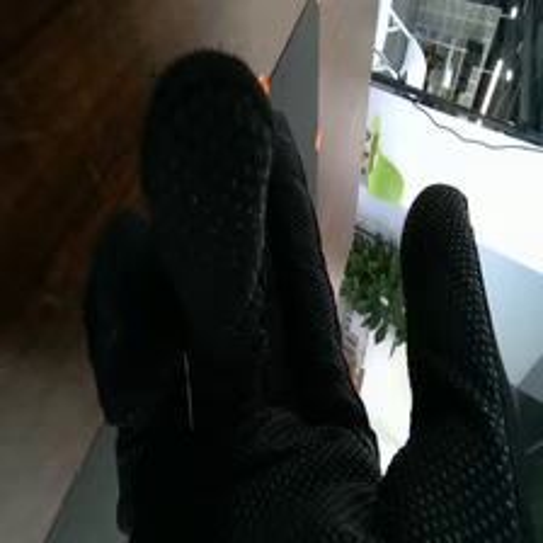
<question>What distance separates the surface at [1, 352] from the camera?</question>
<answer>3.4in.</answer>
